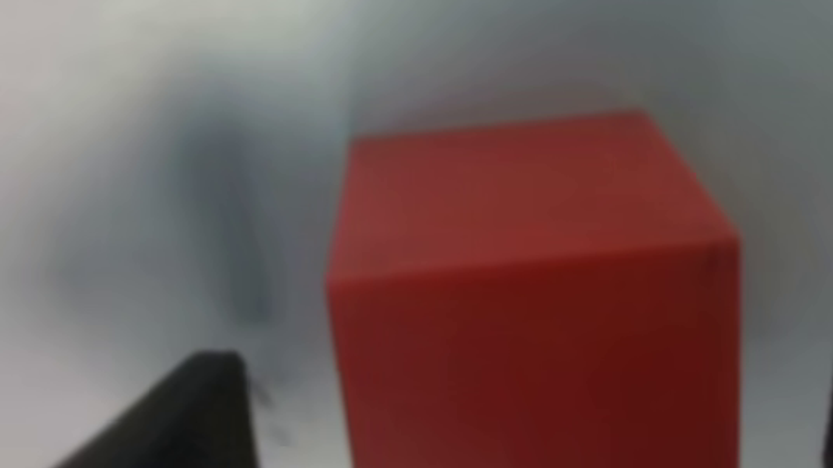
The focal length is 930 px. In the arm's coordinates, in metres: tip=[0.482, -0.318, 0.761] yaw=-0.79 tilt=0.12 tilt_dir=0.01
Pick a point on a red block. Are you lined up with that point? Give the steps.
Red block: at (533, 279)
Going straight down, the gripper lands at: (530, 394)
Error right in the image ≈ -0.002 m
Error up in the image ≈ 0.028 m
Image right, in the arm's axes = (cos(yaw), sin(yaw)) = (cos(-0.79), sin(-0.79)) = (0.704, -0.710)
Image up, in the arm's axes = (-sin(yaw), cos(yaw)) = (0.710, 0.704)
Move = error right × image right + error up × image up = -0.002 × (0.704, -0.710) + 0.028 × (0.710, 0.704) = (0.018, 0.021) m
Goal = tip + move = (0.482, -0.318) + (0.018, 0.021) = (0.500, -0.297) m
Length of the move = √(0.018² + 0.021²) = 0.028 m
Lined up (within 0.02 m)? 0.028 ≥ 0.02, so no
